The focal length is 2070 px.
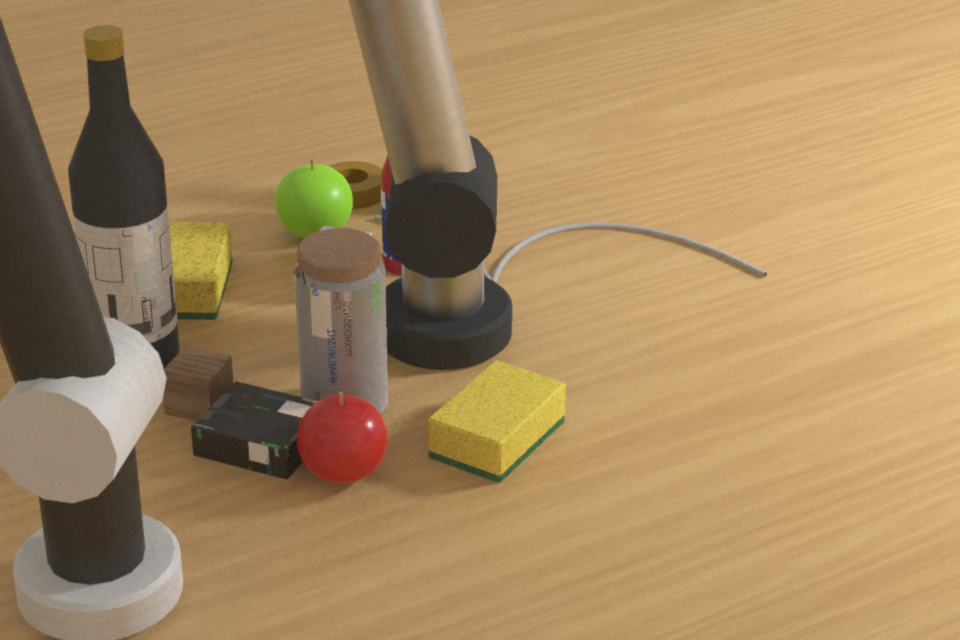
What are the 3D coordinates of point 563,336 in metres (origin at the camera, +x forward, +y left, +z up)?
(1.787, -0.072, -0.014)

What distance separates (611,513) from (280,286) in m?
0.441

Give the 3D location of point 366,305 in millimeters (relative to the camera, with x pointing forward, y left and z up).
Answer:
(1608, 88, 11)

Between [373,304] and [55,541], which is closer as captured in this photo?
[55,541]

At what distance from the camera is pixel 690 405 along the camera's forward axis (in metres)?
1.695

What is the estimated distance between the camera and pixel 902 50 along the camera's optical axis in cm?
231.4

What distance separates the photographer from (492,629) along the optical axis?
4.757ft

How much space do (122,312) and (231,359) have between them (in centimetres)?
9.6

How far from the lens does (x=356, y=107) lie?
2.181 metres

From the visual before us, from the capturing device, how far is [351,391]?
164.1 cm

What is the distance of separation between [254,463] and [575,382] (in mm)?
287

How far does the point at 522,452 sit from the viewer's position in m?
1.619

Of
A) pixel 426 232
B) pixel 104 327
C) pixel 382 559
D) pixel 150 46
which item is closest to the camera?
pixel 104 327

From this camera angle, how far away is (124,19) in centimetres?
238.2

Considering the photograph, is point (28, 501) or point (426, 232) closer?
point (28, 501)

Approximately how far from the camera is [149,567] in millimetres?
1452

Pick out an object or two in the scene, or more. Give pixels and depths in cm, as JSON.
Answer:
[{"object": "block", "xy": [195, 382], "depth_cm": 165.1}, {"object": "jar", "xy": [341, 316], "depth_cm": 160.4}]

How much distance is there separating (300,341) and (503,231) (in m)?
0.364
